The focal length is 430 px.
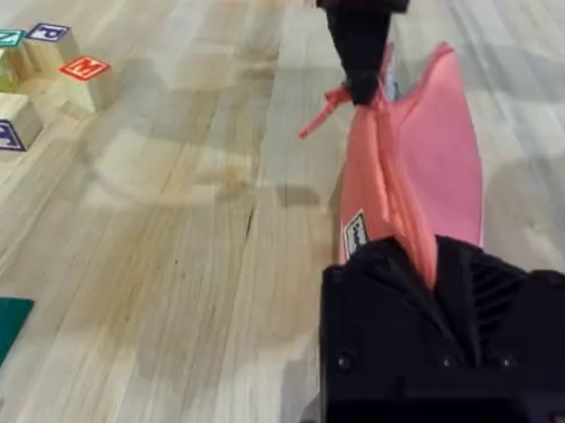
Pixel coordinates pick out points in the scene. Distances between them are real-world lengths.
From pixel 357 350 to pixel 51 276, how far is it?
210 mm

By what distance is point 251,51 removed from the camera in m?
0.45

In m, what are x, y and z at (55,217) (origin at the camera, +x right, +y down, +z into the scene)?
(-0.149, 0.004, 0.294)

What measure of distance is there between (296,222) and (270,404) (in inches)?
4.86

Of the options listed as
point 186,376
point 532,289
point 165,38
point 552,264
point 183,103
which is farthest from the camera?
point 165,38

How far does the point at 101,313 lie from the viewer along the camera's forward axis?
0.821 ft

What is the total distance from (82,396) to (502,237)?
0.923 ft

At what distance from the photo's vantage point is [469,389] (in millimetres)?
99

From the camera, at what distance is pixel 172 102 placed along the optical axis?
386mm

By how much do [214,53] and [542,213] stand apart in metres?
0.34

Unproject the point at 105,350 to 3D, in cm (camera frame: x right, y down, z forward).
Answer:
(-9.4, 7.5, 23.6)

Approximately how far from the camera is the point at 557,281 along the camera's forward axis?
0.494ft

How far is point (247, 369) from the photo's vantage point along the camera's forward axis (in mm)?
232

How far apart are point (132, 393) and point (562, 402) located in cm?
19.5

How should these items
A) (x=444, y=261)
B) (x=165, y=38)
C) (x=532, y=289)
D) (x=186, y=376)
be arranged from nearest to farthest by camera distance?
(x=532, y=289) → (x=444, y=261) → (x=186, y=376) → (x=165, y=38)

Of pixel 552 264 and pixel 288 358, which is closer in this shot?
pixel 288 358

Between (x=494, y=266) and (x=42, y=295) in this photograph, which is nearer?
(x=494, y=266)

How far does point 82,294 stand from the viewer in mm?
258

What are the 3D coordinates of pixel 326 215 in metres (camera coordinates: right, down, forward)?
(0.032, 0.003, 0.308)

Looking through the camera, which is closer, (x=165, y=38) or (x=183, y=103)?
(x=183, y=103)

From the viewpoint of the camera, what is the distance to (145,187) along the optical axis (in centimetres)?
31.7

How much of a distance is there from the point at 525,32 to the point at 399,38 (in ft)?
0.59

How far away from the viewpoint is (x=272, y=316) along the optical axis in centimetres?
25.3
